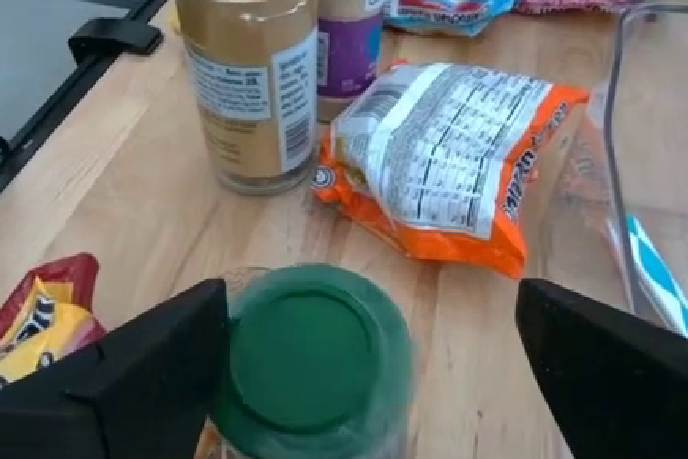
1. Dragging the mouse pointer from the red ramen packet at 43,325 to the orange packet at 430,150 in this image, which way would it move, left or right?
Right.
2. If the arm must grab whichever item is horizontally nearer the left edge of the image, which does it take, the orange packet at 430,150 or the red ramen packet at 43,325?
The red ramen packet.
